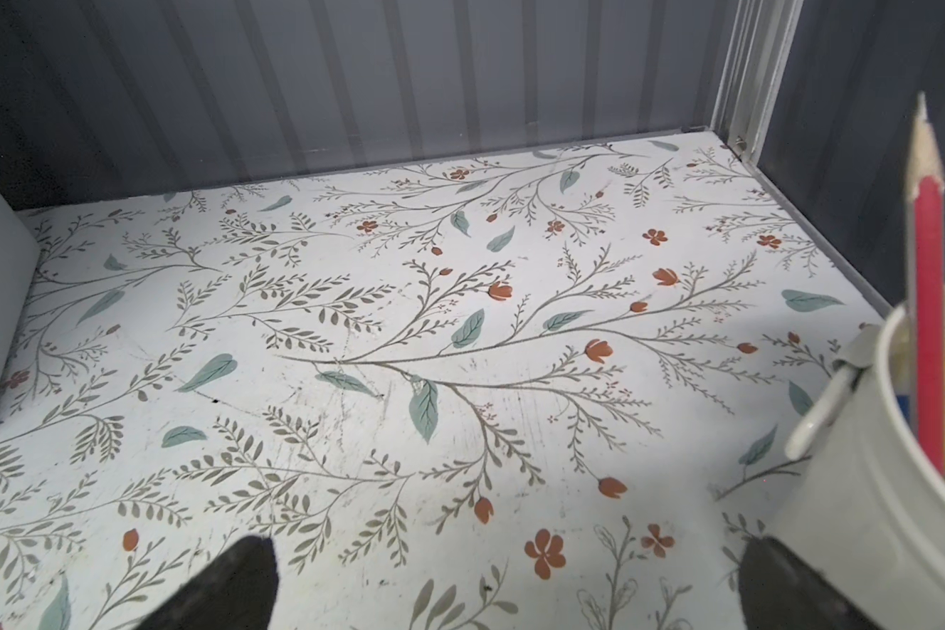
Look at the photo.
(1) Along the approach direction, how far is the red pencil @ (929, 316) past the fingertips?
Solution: approx. 0.037 metres
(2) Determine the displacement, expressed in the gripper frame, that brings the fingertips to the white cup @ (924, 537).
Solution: right: 0.083 metres, up: 0.004 metres, forward: 0.001 metres
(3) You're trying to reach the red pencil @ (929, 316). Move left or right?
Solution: right
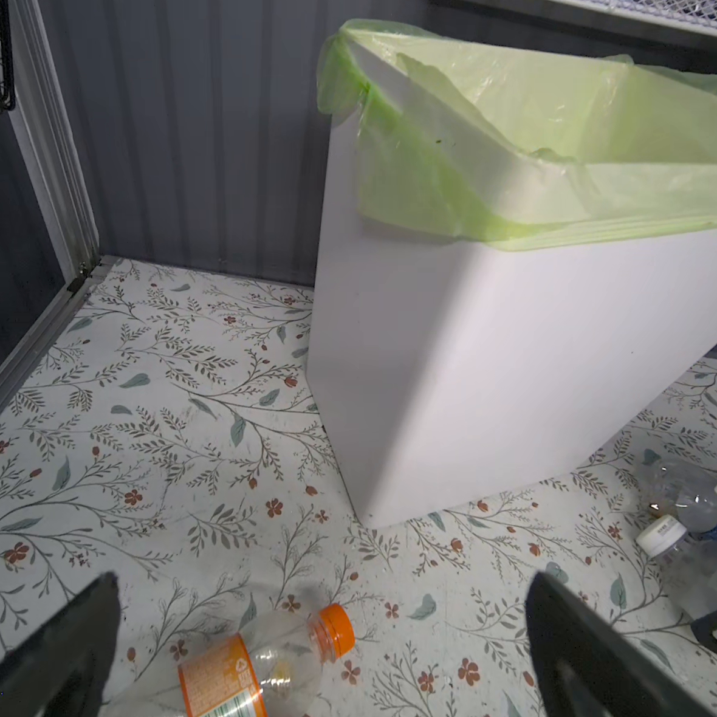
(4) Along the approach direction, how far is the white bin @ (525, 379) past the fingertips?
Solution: approx. 0.164 metres
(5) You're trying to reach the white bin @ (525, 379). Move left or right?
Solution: right
